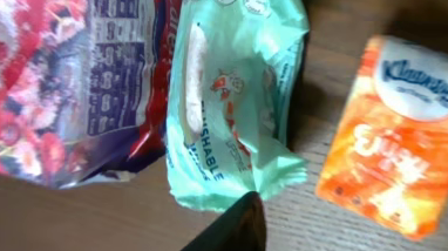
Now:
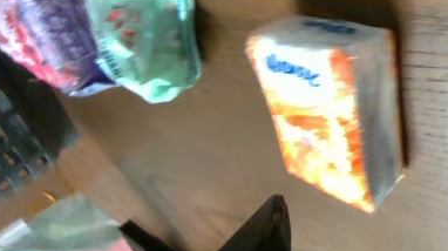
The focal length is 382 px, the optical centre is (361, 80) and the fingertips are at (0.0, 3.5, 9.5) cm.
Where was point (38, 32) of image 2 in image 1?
[76, 87]
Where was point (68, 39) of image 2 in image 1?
[107, 104]
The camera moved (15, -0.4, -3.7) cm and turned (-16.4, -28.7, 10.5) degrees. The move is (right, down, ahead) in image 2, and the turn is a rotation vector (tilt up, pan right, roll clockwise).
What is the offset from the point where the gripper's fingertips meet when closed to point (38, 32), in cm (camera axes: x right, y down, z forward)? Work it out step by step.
Match in image 1: (76, 87)
Lens distortion: small
With the camera's turn undone = (76, 87) rotated by (16.4, 28.7, -10.5) degrees = (300, 11)
Disparity in x = 300 - 38 = 262 px
Pixels from centre = 300 - 361 = -61 px
Depth = (focal length * move right - pixels from centre * move ahead) / disparity = (382 * 15 - (-61) * (-3.7)) / 262 = (5730 - 225.7) / 262 = 5504.3 / 262 = 21.0 cm
Right of the camera ≈ -18.0 cm
Down from the camera ≈ -2.7 cm
From the fingertips = (right, down, depth) - fingertips = (-18.0, -2.7, 21.0) - (0.0, 3.5, 9.5) = (-18.0, -6.2, 11.5) cm
If I closed now, would that point be between the fingertips? no
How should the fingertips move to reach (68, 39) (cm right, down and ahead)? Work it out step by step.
Match in image 1: (107, 104)
Lens distortion: small
With the camera's turn undone = (107, 104) rotated by (16.4, 28.7, -10.5) degrees = (325, 20)
Disparity in x = 325 - 68 = 257 px
Pixels from centre = 325 - 361 = -36 px
Depth = (focal length * move right - pixels from centre * move ahead) / disparity = (382 * 15 - (-36) * (-3.7)) / 257 = (5730 - 133.2) / 257 = 5596.8 / 257 = 21.8 cm
Right of the camera ≈ -16.9 cm
Down from the camera ≈ -2.4 cm
From the fingertips = (right, down, depth) - fingertips = (-16.9, -2.4, 21.8) - (0.0, 3.5, 9.5) = (-16.9, -5.9, 12.3) cm
If I closed now, would that point be between the fingertips? no
